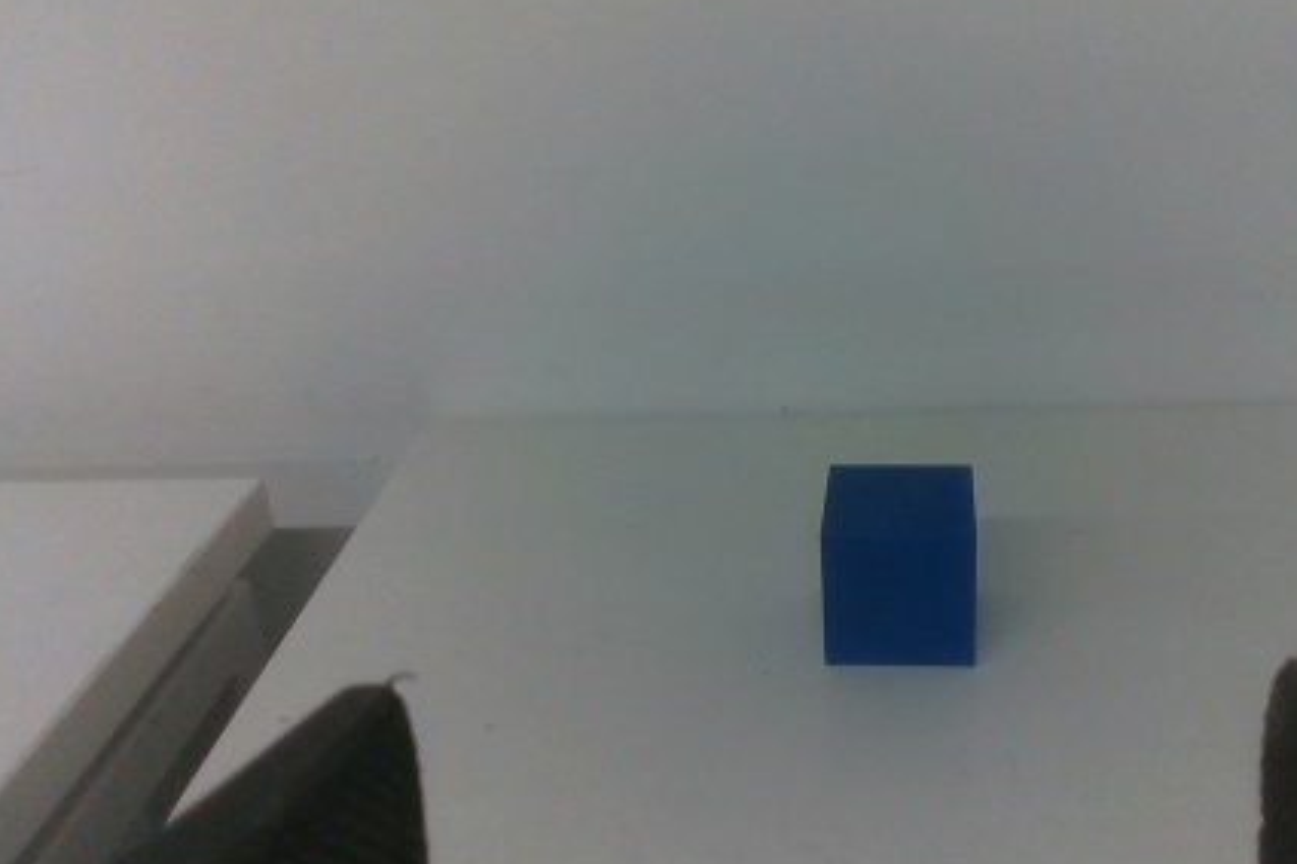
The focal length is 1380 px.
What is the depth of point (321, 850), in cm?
9.8
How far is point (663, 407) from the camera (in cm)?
63.8
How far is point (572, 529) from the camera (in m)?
0.549
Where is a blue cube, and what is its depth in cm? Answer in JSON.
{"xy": [901, 563], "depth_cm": 43.6}
